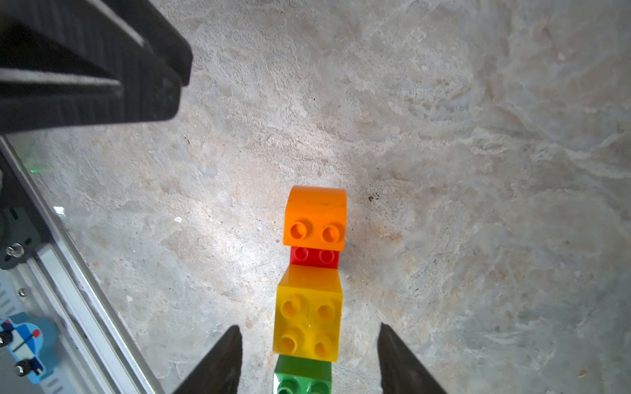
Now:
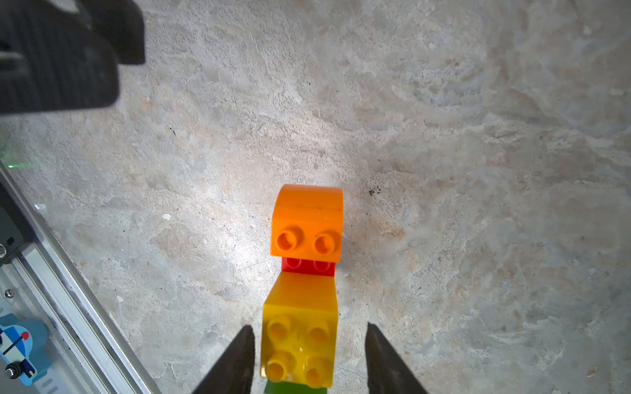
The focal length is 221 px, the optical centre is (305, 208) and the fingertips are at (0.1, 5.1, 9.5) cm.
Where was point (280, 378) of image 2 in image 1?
[291, 351]
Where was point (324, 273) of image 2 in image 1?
[328, 266]
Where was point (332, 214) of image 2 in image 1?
[337, 209]
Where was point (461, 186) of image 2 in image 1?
[453, 194]
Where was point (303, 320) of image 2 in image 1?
[312, 300]
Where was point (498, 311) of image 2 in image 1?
[492, 312]
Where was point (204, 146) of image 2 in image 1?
[216, 154]
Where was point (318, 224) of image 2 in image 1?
[325, 217]
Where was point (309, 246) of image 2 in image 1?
[317, 235]
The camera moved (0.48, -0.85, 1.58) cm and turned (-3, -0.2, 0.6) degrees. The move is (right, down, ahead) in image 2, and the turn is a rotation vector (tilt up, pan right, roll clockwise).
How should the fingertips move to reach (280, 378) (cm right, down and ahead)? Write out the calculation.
Match in image 1: (291, 351)
Lens distortion: small
With the camera's turn undone = (291, 351) rotated by (3, 0.2, -0.6) degrees = (294, 335)
Disparity in y = 335 − 378 = -43 px
Pixels from centre = 335 − 208 = 127 px
Depth = (focal length × move down − pixels from centre × move ahead) ÷ disparity = (221 × (-0.85) − 127 × 1.58) ÷ (-43) = (-187.85 − 200.66) ÷ (-43) = -388.51 ÷ (-43) = 9.0 cm
Right of the camera ≈ -1.0 cm
Down from the camera ≈ 6.5 cm
From the fingertips = (right, down, depth) − fingertips = (-1.0, 6.5, 9.0) − (0.1, 5.1, 9.5) = (-1.1, 1.4, -0.5) cm
If I closed now, would that point be between the fingertips? maybe
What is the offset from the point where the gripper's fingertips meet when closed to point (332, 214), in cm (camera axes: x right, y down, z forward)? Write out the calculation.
Match in image 1: (337, 209)
Lens distortion: small
With the camera's turn undone = (337, 209) rotated by (3, 0.2, -0.6) degrees = (338, 197)
Disparity in y = 197 − 214 = -17 px
Pixels from centre = 197 − 208 = -11 px
Depth = (focal length × move down − pixels from centre × move ahead) ÷ disparity = (221 × (-0.85) − (-11) × 1.58) ÷ (-17) = (-187.85 − (-17.38)) ÷ (-17) = -170.47 ÷ (-17) = 10.0 cm
Right of the camera = (x − centre x) × depth ÷ focal length = (332 − 305) × 10.0 ÷ 221 = 1.2 cm
Down from the camera = (y − centre y) × depth ÷ focal length = (214 − 208) × 10.0 ÷ 221 = 0.3 cm
From the fingertips = (right, down, depth) − fingertips = (1.2, 0.3, 10.0) − (0.1, 5.1, 9.5) = (1.1, -4.8, 0.5) cm
If I closed now, would that point be between the fingertips? no
